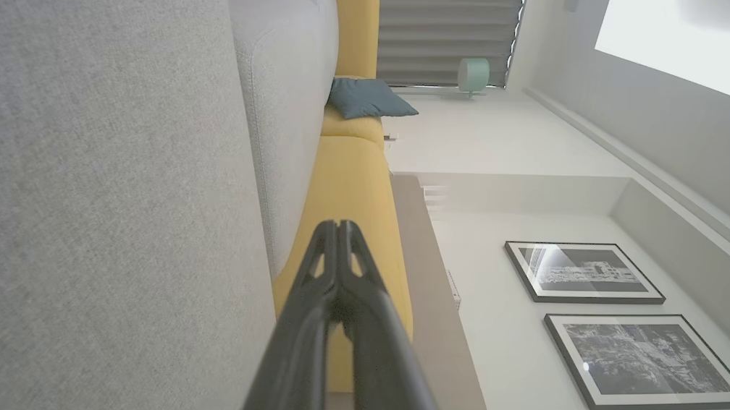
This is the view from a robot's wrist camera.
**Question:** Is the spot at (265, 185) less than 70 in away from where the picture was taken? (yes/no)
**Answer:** yes

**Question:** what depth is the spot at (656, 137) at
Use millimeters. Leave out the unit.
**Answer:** 2290

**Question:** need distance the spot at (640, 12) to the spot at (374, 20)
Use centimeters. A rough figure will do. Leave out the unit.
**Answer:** 180

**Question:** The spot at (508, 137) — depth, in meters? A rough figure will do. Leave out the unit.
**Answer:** 2.67

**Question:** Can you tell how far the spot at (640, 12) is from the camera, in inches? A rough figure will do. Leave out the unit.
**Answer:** 96

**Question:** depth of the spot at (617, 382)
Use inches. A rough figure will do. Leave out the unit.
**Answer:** 52

